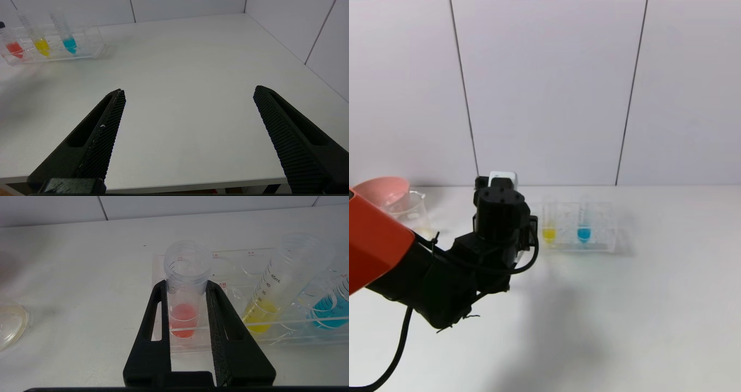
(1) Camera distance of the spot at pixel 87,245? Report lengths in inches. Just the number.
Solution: 11.9
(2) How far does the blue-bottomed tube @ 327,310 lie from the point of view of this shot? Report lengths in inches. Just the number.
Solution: 6.6
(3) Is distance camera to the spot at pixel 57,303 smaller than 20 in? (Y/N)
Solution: Y
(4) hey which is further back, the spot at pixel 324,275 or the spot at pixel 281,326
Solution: spot at pixel 324,275
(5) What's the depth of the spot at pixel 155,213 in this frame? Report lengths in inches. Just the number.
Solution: 13.2
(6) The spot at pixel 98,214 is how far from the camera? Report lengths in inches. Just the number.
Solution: 13.1
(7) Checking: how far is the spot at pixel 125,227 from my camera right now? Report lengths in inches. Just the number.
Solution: 12.9
